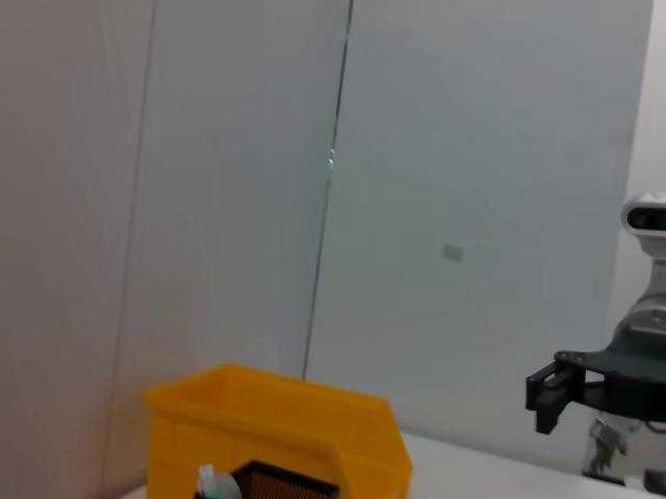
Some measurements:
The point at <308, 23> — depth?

82.5 cm

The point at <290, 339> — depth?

90.8 cm

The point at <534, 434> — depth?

83.6 cm

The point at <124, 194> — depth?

57.1 cm

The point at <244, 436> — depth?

51.7 cm

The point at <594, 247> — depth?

80.3 cm

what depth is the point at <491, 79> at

84.7 cm

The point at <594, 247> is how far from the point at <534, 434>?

25.5 cm

